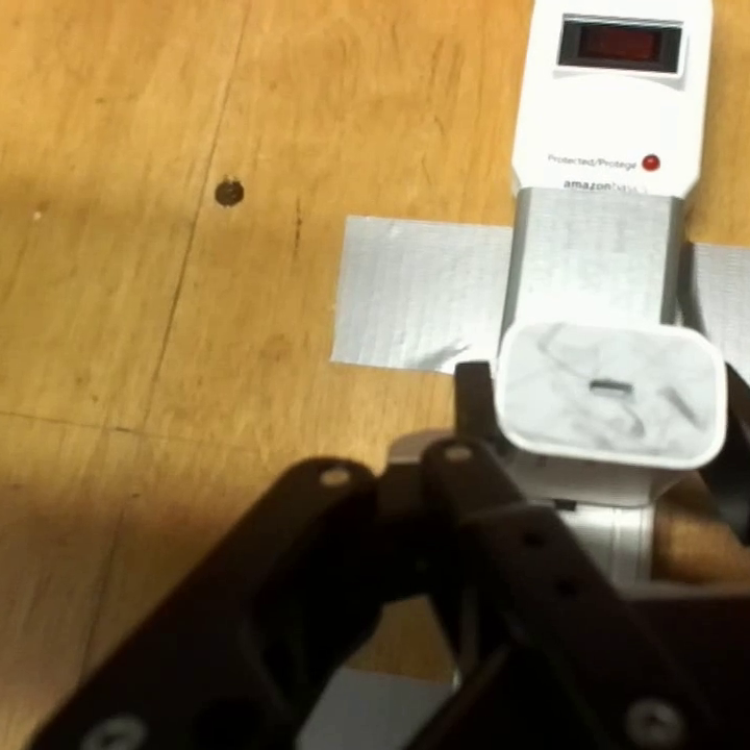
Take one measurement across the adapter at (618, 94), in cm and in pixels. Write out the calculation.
Physical size ≈ 4.9 cm
Opposite edges: (522, 89), (706, 99)
Apparent size = sqrt((706 - 522)^2 + (99 - 89)^2) = 184 px
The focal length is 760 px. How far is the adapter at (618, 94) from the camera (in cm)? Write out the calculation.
Depth = focal length * physical size / apparent size = 760 * 4.9 / 184 = 20.2 cm
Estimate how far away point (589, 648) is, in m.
0.074
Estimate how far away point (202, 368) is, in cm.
23.1
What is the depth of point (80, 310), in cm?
23.9
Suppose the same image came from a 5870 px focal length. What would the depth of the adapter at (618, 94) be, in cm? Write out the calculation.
Depth = focal length * physical size / apparent size = 5870 * 4.9 / 184 = 156.3 cm
